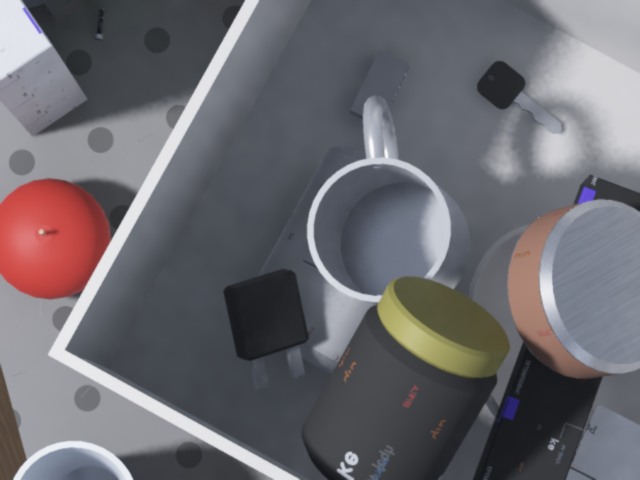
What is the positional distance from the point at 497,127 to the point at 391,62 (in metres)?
0.070

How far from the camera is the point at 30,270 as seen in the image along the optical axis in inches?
49.36

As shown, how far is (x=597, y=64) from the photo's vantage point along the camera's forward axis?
131.7 cm

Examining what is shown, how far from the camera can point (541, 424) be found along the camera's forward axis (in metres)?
1.167

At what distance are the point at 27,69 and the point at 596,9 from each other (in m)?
0.301

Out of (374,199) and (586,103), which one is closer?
(374,199)

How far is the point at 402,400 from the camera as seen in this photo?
108.9 cm

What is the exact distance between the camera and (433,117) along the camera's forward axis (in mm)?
1314

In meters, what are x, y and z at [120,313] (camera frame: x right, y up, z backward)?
(-0.105, -0.039, -1.225)

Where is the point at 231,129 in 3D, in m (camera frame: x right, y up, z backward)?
(-0.048, 0.060, -1.274)

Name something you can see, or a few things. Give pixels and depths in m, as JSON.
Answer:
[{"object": "can", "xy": [579, 289], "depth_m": 1.116}, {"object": "key", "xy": [512, 93], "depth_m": 1.312}]

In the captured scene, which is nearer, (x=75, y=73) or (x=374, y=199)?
(x=374, y=199)

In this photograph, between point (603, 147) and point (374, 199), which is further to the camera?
point (603, 147)

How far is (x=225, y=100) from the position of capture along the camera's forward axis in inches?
46.44

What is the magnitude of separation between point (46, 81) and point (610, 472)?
0.358m

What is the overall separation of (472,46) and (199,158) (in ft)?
0.654

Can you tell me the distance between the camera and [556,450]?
116.6cm

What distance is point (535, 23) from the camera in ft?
4.328
